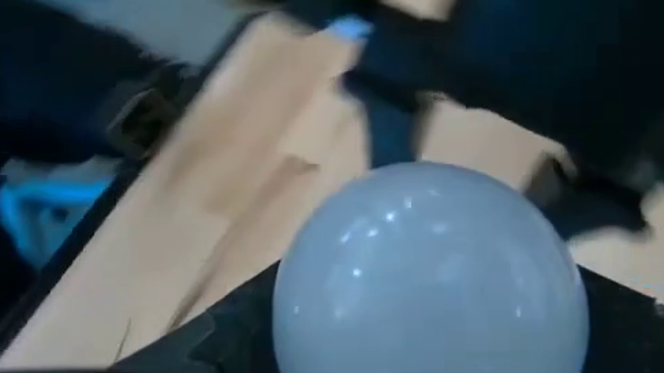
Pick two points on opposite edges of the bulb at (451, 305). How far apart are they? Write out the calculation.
Actual size ≈ 5.3 cm
Edge pixels: (273, 305), (586, 305)
Size in the image = 586 − 273 = 313 px
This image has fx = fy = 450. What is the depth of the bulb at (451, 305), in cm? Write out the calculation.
Depth = focal length × actual size / size in the image = 450 × 5.3 / 313 = 7.6 cm
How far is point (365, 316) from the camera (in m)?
0.07
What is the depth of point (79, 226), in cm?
35.7
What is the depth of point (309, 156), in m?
0.36
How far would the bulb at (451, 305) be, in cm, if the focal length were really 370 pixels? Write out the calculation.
Depth = focal length × actual size / size in the image = 370 × 5.3 / 313 = 6.3 cm
